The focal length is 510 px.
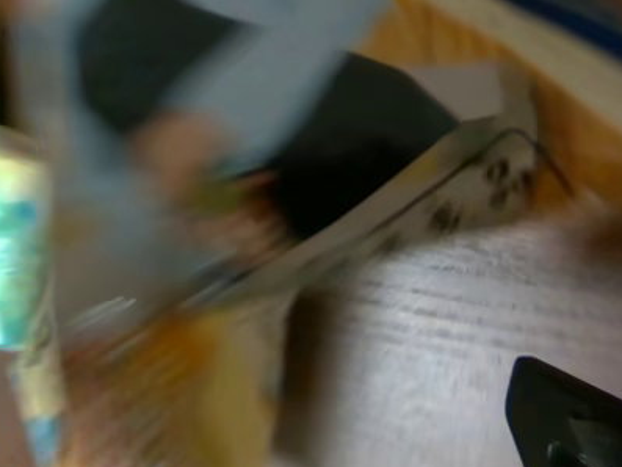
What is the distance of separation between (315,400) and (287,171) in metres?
0.073

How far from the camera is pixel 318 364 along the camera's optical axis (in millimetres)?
154

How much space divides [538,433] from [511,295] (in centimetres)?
3.8

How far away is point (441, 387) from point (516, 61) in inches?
3.23

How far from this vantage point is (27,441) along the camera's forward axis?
0.256 meters

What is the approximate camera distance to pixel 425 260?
0.129 m

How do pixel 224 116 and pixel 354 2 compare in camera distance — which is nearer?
pixel 354 2

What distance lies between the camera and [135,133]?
0.149 metres

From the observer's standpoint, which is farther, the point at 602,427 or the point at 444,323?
the point at 444,323

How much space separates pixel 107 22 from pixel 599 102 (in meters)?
0.123

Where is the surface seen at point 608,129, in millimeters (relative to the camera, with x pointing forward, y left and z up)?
(105, -55, 20)

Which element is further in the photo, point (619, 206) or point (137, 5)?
point (137, 5)

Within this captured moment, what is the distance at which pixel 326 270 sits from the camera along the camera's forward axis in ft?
0.458

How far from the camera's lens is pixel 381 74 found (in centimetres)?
11.6

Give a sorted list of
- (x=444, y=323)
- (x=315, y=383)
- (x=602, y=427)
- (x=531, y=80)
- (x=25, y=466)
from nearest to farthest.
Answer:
(x=602, y=427) < (x=531, y=80) < (x=444, y=323) < (x=315, y=383) < (x=25, y=466)

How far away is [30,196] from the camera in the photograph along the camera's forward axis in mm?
143

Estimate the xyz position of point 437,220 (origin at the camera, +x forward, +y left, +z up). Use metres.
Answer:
(0.124, -0.029, 0.003)

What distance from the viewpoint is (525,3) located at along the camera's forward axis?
4.01 inches

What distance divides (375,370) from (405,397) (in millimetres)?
11

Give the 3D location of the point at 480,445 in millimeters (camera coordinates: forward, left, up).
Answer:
(142, -44, -56)

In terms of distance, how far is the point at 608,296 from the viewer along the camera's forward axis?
0.116 metres

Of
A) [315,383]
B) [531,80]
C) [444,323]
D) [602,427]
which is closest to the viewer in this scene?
[602,427]

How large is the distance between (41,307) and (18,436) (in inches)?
6.11
